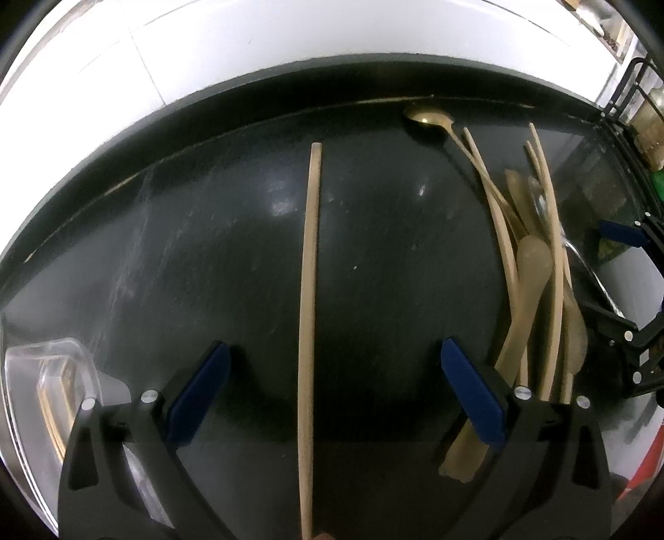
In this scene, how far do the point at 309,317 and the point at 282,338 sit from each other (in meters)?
0.016

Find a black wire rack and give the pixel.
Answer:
[639,96]

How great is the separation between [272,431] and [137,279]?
0.118 meters

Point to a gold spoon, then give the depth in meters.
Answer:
(428,116), 0.159 meters

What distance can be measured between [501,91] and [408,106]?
0.133 m

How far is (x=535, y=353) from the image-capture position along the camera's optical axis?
0.102 meters

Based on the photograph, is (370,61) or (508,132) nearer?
(370,61)

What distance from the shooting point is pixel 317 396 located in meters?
0.102

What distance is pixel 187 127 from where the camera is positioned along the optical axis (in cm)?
14.7

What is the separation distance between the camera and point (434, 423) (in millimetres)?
95

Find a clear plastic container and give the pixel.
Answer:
(50, 374)

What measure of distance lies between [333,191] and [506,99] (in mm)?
248

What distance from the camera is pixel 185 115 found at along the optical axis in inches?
5.43

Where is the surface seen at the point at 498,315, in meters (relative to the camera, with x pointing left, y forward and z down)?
(-0.088, 0.112, 0.025)

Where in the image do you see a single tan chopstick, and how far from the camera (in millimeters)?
(309, 270), 123 millimeters

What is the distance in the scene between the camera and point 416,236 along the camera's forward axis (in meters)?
0.129

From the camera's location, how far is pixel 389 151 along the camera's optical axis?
151 millimetres

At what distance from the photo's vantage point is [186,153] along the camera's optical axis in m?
0.159

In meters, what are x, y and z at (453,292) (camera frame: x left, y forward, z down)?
(-0.061, 0.117, 0.012)

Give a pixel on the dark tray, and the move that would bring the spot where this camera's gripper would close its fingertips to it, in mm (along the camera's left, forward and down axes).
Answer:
(166,249), offset (99, -1, -46)

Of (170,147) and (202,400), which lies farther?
(170,147)

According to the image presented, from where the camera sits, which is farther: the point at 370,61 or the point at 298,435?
the point at 370,61
